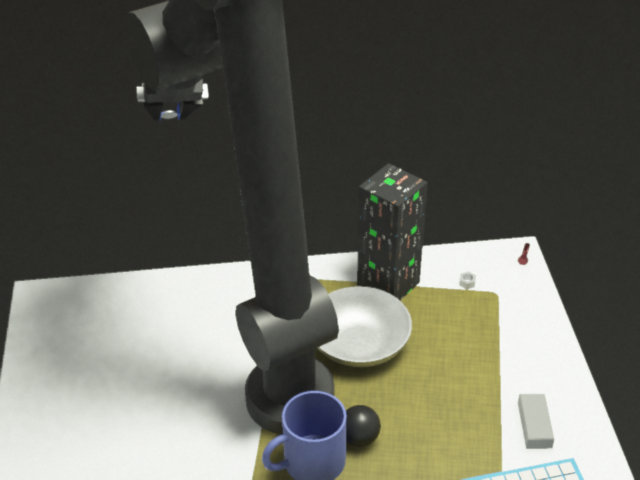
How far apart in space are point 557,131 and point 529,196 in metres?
0.339

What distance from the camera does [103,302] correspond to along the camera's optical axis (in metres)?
1.653

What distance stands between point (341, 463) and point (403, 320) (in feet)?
0.897

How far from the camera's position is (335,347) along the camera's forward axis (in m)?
1.569

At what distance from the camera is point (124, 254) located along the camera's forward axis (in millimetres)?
2798

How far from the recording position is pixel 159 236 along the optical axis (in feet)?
9.354

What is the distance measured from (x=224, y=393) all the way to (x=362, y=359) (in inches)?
8.27

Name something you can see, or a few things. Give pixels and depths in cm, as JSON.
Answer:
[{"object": "ball", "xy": [362, 425], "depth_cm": 140.1}, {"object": "box", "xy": [391, 231], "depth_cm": 154.0}]

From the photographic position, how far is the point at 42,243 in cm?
283.4

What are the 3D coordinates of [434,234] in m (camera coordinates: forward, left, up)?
(2.846, -0.312, 0.015)

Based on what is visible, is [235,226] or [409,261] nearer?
[409,261]

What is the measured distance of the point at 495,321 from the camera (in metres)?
1.612

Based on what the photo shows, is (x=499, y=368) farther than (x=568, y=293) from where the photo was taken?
No

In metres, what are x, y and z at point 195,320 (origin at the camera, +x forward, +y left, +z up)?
(1.621, 0.193, -0.125)

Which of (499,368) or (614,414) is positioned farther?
(614,414)

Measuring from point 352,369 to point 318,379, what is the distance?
0.078 m

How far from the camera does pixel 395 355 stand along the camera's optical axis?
152.7 centimetres

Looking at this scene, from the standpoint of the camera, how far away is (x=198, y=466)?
1417mm
